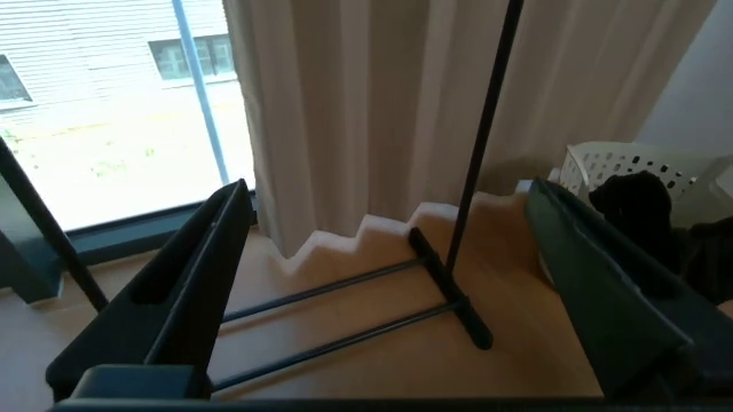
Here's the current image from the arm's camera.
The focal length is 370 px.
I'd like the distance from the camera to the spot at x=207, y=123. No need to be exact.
104 cm, roughly.
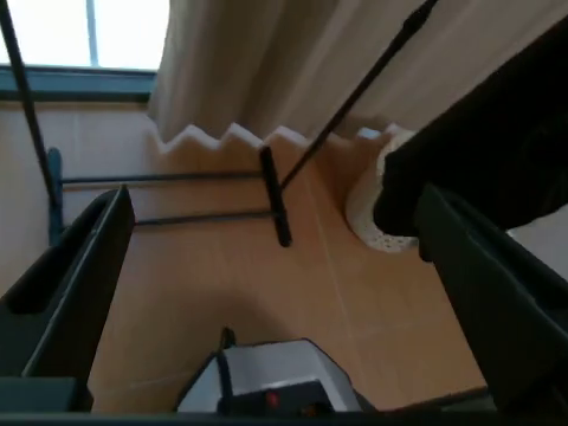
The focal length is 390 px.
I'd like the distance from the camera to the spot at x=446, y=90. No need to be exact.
157 cm, roughly.
